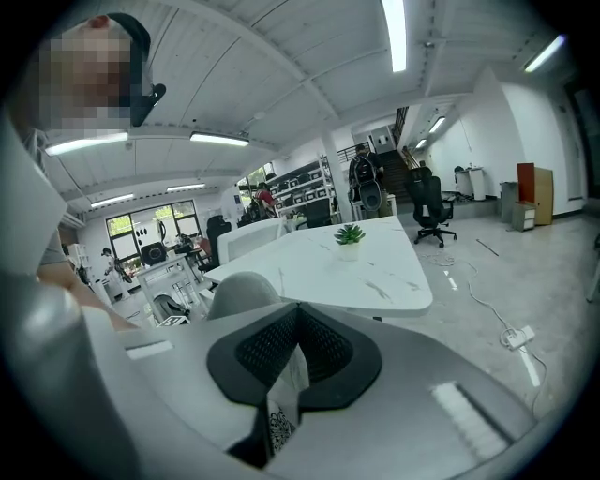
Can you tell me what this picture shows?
It's a fisheye view of a bright workshop or office space, with a black and grey gripper in front of a white table holding a small green plant, and office chairs and shelves behind.
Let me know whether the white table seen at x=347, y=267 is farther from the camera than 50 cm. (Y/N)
N
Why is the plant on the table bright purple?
The plant on the table is actually green.
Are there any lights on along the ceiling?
Yes, several are lit.
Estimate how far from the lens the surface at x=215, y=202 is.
524 cm
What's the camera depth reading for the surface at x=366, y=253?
35 cm
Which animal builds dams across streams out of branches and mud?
The beaver.
